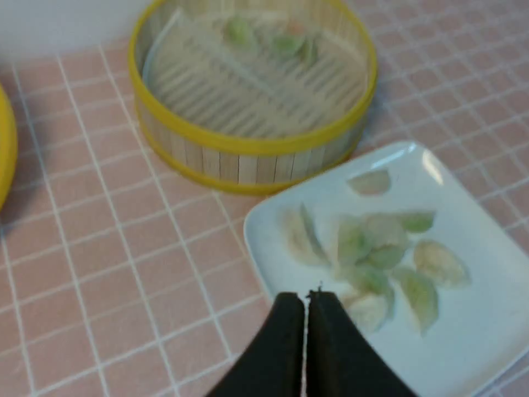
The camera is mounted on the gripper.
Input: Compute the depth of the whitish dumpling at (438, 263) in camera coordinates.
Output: 47.6 cm.
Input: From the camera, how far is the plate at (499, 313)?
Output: 46.1 cm.
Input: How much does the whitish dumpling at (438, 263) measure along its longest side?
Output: 5.9 cm.
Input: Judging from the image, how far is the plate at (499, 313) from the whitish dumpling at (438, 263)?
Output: 6.9 cm.
